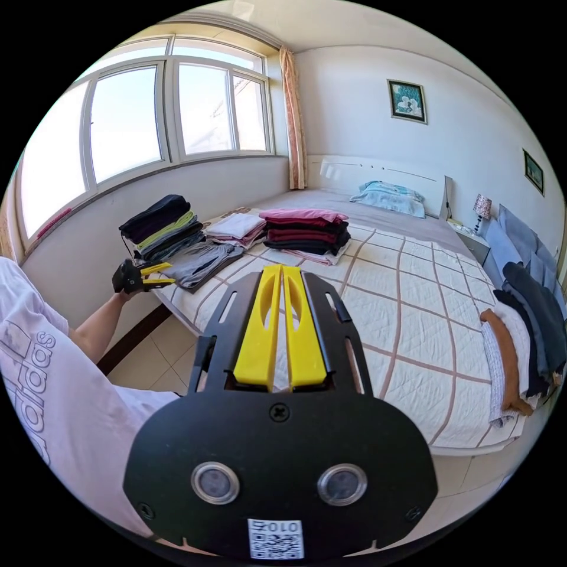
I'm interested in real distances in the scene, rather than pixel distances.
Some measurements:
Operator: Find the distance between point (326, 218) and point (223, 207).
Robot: It's about 4.7 ft.
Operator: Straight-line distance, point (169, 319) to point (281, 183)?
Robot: About 7.9 ft apart.
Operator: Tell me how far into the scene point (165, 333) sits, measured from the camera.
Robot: Around 4.6 ft.
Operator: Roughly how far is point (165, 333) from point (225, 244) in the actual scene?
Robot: ~4.0 ft
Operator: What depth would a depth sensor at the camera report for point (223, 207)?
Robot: 5.4 ft or so.
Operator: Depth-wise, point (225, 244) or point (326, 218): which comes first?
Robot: point (326, 218)
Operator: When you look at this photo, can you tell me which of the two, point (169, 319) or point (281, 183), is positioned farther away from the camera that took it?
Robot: It's point (281, 183).
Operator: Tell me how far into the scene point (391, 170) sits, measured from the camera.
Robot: 5.7 ft from the camera.
